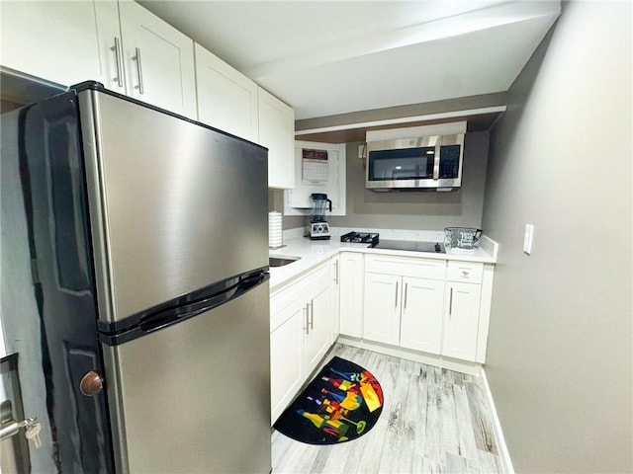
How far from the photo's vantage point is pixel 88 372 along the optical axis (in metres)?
0.62

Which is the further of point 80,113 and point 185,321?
point 185,321

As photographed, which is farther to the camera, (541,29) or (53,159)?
(541,29)

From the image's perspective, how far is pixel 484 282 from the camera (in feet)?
6.24

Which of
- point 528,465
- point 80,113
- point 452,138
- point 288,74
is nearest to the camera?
point 80,113

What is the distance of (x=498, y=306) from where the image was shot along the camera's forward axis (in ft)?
5.51

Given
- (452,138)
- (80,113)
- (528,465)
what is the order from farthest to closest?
(452,138)
(528,465)
(80,113)

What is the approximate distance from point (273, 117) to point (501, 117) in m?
1.69

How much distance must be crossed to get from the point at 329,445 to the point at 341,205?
2.12 metres

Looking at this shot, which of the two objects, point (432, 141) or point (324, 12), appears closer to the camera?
point (324, 12)

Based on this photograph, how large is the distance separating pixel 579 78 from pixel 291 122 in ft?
5.72

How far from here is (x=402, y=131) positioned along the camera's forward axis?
235cm

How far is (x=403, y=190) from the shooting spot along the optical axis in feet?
8.55

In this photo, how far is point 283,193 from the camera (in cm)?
262

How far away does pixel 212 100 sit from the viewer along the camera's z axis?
4.56 ft

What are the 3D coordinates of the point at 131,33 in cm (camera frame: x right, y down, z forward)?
(-72, -79, 101)

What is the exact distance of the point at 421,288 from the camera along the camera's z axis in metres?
2.10

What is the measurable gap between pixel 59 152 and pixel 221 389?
83 centimetres

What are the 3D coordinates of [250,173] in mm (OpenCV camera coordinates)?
(-251, -244, 1001)

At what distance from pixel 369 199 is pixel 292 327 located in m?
1.75

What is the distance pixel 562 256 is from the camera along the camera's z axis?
35.3 inches

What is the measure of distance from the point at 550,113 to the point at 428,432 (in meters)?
1.72

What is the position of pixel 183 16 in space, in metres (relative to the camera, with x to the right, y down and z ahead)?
(-0.62, -1.02, 1.21)
